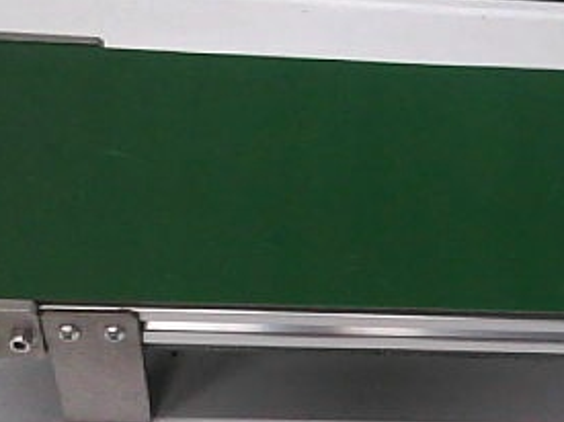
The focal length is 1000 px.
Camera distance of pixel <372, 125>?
Depth: 17.0 inches.
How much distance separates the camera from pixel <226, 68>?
I'd estimate 18.0 inches.
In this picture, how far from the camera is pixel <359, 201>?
About 15.7 inches.
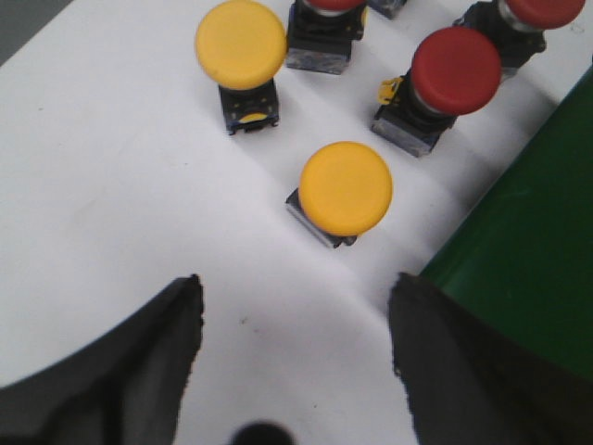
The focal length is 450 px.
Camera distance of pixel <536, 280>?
Depth: 7.3 inches.
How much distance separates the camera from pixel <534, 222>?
I'd estimate 7.5 inches.
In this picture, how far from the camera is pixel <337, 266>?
About 9.9 inches.
